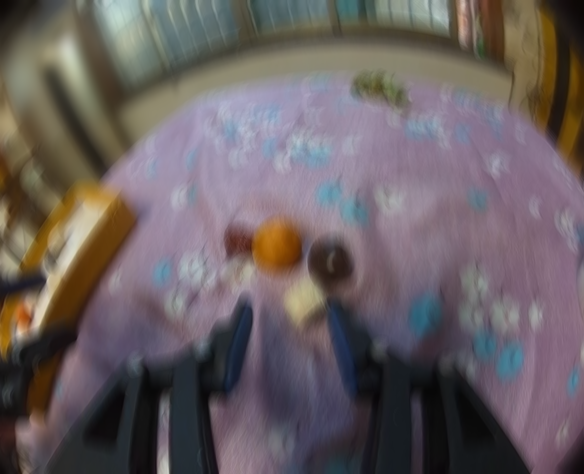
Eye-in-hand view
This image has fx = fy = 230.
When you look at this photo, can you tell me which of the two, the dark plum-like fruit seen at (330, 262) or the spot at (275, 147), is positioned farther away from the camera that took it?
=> the spot at (275, 147)
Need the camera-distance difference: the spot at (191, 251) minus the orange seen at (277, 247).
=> 46 mm
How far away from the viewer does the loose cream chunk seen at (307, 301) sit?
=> 113 mm
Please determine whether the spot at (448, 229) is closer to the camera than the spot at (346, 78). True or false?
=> true
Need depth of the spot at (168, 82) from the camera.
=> 1085 mm
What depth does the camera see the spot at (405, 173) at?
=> 193 mm
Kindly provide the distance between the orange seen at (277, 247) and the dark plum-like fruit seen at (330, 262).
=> 32 mm
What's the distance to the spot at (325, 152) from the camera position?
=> 234 mm
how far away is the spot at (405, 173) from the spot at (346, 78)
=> 370 mm
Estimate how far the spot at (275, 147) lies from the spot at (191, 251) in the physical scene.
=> 157 mm
